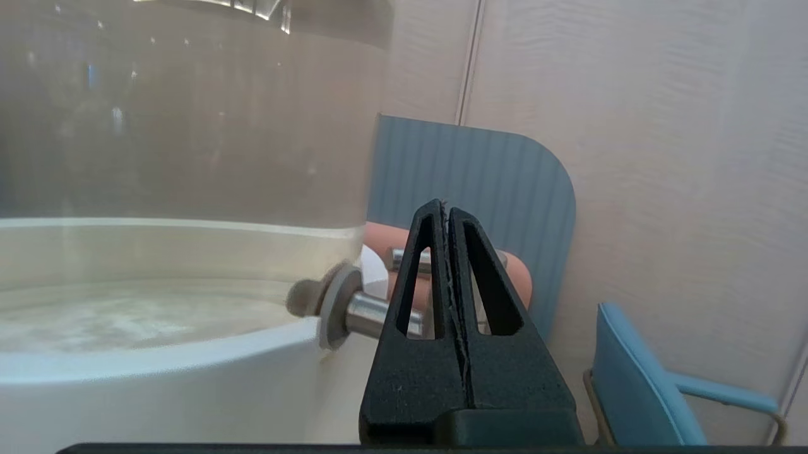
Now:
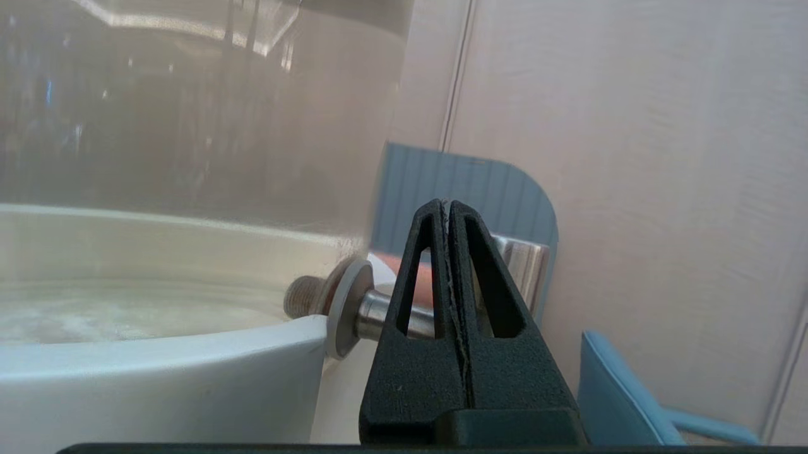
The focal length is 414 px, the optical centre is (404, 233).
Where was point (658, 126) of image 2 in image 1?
[682, 91]
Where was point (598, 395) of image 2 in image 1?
[610, 363]
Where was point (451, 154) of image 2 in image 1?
[467, 128]
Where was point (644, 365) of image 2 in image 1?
[662, 333]
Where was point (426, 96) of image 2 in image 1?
[441, 69]
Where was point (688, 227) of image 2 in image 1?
[711, 196]
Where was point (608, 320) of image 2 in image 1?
[627, 290]
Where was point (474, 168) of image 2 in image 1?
[490, 141]
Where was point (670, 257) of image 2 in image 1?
[691, 227]
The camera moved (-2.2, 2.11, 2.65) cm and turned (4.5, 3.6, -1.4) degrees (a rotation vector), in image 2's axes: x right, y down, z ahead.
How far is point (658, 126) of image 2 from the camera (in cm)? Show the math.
Match in image 1: (682, 91)
Lens distortion: small
With the camera's turn undone = (682, 91) rotated by (-4.5, -3.6, 1.4) degrees = (643, 137)
Disparity in x = 643 - 658 = -15 px
Pixels from centre = 643 - 404 = 239 px
Depth = (focal length * move right - pixels from centre * move ahead) / disparity = (414 * (-2.2) - 239 * 2.65) / (-15) = (-910.8 - 633.35) / (-15) = -1544.15 / (-15) = 102.9 cm
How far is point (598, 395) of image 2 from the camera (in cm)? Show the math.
Match in image 1: (610, 363)
Lens distortion: small
With the camera's turn undone = (610, 363) rotated by (-4.5, -3.6, 1.4) degrees = (580, 400)
Disparity in x = 580 - 598 = -18 px
Pixels from centre = 580 - 404 = 176 px
Depth = (focal length * move right - pixels from centre * move ahead) / disparity = (414 * (-2.2) - 176 * 2.65) / (-18) = (-910.8 - 466.4) / (-18) = -1377.2 / (-18) = 76.5 cm
